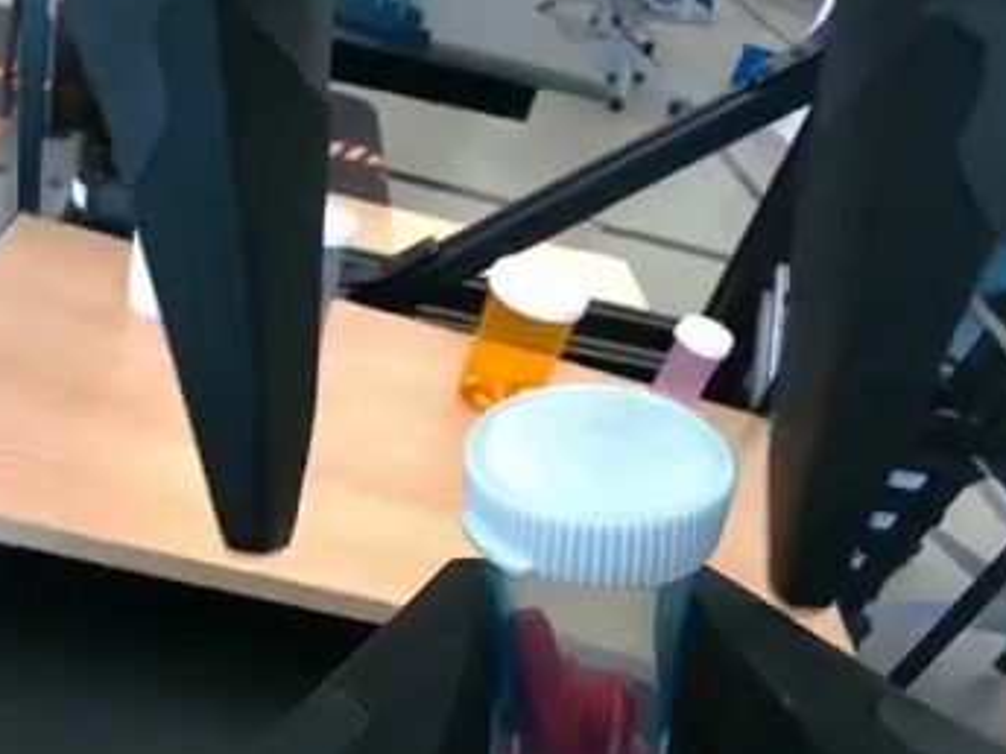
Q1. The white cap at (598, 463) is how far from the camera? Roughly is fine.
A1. About 3 inches.

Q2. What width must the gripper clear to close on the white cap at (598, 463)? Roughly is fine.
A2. Around 1 inch across.

